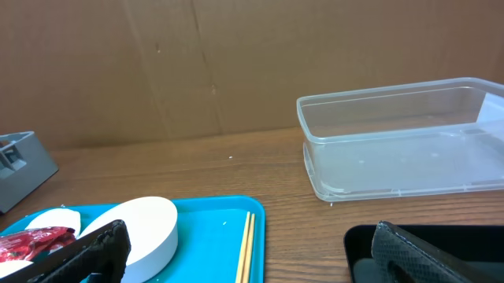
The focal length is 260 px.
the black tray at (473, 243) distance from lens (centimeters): 24.8
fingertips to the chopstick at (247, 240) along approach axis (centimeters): 16.8
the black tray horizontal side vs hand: right
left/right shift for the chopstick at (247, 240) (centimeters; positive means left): +0.4
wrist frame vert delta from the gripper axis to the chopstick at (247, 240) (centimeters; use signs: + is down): +17.6
